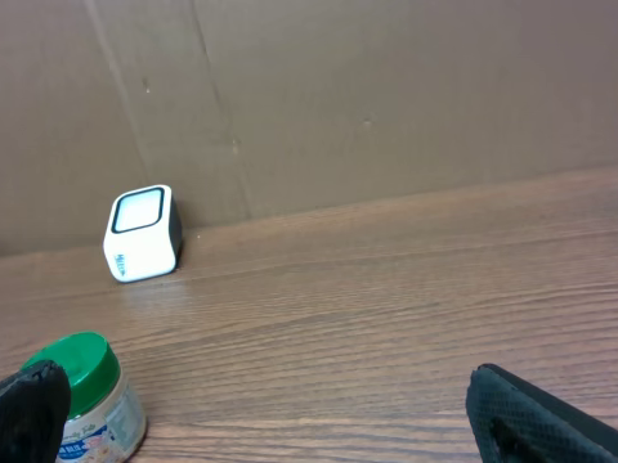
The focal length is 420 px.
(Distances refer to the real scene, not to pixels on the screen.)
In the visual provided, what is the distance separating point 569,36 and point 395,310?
0.392m

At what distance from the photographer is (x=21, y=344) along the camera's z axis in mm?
453

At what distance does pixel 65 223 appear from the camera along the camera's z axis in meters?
0.687

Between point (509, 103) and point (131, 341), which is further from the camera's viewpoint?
point (509, 103)

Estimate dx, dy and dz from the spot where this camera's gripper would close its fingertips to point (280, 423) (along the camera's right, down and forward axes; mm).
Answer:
(-12, 105, 208)

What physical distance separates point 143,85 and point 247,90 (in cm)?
15.0

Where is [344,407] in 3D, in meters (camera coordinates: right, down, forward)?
(0.025, 0.127, 0.306)

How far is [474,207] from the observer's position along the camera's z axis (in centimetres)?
54.1

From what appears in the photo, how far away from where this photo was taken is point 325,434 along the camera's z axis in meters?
0.289

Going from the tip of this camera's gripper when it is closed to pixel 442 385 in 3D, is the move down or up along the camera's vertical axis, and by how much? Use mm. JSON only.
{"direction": "down", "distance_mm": 76}

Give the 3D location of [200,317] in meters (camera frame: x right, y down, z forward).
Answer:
(-0.117, 0.092, 0.439)

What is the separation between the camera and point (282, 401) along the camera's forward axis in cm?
32.0

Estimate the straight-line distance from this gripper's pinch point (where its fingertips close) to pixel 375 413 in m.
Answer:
0.230

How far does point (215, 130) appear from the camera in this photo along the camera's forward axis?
1.938 ft

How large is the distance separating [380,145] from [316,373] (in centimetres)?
35.0

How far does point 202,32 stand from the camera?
531mm

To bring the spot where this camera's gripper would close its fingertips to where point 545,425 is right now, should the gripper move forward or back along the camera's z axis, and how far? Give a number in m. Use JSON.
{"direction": "back", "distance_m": 0.021}

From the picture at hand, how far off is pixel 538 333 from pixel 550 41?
365 mm

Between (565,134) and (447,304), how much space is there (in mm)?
327

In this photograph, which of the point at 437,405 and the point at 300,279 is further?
the point at 300,279

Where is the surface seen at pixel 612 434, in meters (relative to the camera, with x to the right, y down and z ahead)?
(0.045, 0.030, 0.066)

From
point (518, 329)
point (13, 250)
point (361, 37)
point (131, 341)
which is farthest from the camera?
point (13, 250)

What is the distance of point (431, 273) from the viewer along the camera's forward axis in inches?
17.09

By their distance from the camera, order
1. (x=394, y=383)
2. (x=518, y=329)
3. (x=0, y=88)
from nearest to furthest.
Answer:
(x=394, y=383) → (x=518, y=329) → (x=0, y=88)

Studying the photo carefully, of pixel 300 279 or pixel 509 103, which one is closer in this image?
pixel 300 279

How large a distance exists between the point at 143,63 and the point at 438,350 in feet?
1.673

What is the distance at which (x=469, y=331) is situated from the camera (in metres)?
0.353
